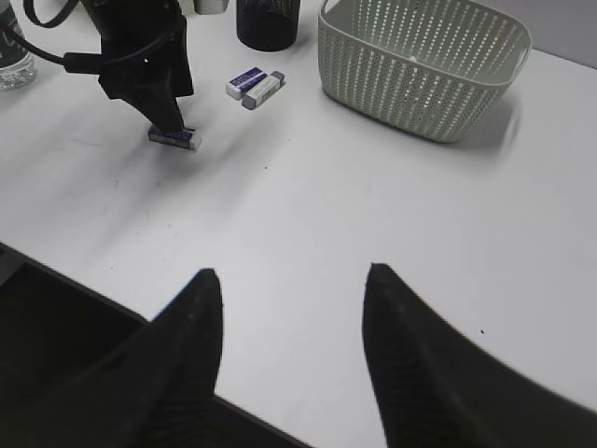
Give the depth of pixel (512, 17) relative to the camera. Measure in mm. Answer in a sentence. In this image, the depth of pixel (512, 17) is roughly 475 mm.
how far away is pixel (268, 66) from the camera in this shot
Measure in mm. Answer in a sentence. From the viewpoint of this photo, pixel (268, 66) is 533 mm away.
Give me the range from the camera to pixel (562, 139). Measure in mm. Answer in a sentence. Pixel (562, 139) is at a depth of 496 mm.
